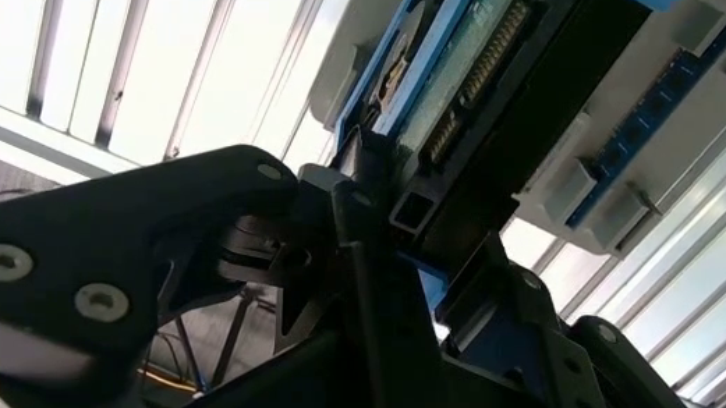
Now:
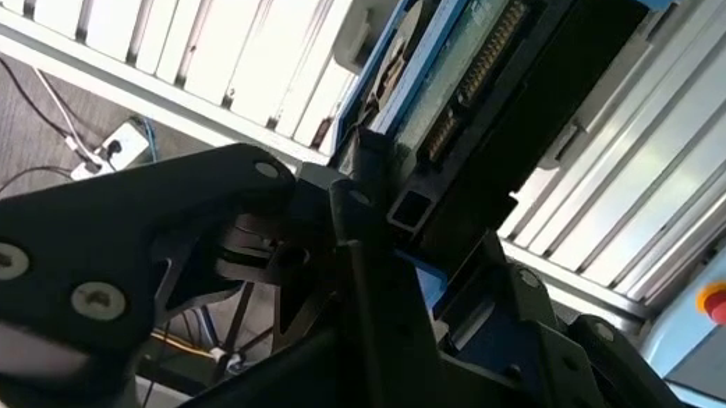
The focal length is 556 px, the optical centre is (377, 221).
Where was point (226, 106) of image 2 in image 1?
hidden
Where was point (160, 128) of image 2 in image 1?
hidden
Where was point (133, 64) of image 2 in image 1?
[36, 118]
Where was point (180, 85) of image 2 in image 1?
[103, 145]
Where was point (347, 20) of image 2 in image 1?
[329, 58]
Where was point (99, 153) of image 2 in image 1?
hidden
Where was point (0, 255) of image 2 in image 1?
on the gripper
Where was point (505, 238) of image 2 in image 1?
hidden
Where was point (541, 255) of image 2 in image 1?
hidden
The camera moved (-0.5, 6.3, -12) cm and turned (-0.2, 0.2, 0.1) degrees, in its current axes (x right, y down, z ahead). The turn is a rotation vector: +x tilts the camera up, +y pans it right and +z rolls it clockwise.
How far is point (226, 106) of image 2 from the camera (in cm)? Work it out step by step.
Match in image 1: hidden, so can't triangulate
Depth: about 45.8 cm
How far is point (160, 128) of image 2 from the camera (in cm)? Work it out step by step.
Match in image 1: hidden, so can't triangulate
Depth: about 136.3 cm
